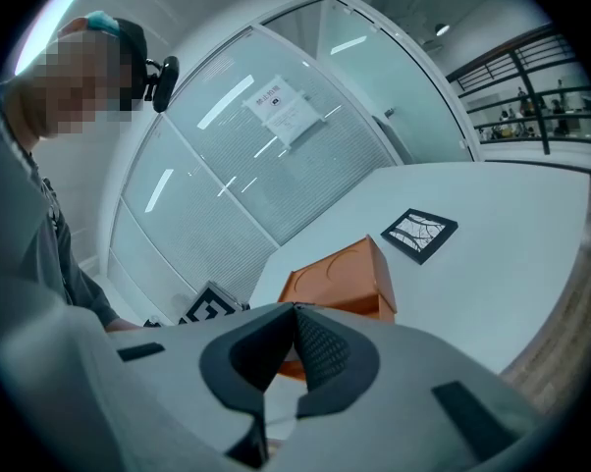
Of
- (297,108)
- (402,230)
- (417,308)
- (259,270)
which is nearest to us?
(417,308)

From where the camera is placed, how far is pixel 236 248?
3.823 feet

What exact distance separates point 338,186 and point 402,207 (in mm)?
651

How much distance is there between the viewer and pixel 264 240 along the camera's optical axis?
113.0 cm

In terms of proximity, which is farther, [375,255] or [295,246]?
[295,246]

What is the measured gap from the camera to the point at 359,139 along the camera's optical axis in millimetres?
861

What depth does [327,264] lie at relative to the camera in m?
0.34

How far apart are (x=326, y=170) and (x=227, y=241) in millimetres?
947

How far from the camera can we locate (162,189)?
3.339 ft

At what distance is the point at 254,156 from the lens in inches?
36.58

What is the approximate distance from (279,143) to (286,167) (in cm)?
17.2

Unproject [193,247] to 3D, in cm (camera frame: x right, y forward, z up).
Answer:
(-92.6, 118.7, -11.6)

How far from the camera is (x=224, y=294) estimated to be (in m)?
0.18

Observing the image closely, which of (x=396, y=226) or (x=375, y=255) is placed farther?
(x=396, y=226)

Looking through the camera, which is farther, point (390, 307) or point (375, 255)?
point (375, 255)

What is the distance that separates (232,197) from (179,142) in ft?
2.27

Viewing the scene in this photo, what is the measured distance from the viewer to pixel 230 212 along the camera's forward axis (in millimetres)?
1065

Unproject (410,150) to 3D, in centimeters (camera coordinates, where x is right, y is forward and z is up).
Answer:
(139.6, 134.6, 100.7)

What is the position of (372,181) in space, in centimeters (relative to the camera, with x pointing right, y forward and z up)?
(44.2, 75.6, 31.0)

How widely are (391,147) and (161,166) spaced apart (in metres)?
1.88

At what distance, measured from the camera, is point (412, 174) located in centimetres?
46.5

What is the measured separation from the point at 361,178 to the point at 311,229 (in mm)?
524

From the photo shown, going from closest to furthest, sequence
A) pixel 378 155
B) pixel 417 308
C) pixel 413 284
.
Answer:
pixel 417 308 → pixel 413 284 → pixel 378 155
